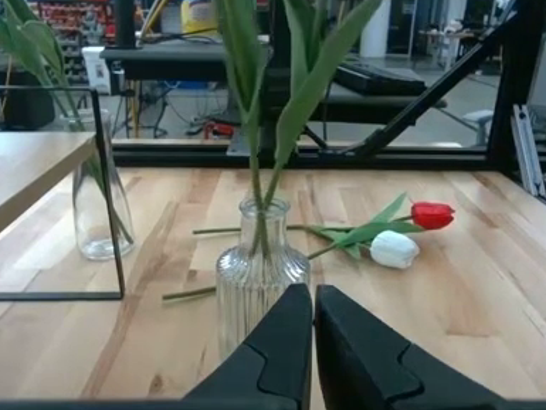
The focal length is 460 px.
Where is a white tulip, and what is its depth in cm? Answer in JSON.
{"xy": [396, 248], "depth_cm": 43.3}
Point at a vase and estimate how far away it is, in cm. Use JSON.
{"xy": [257, 274], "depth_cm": 26.0}
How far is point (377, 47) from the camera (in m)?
3.099
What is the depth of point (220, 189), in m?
0.608
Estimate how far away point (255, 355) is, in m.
0.070
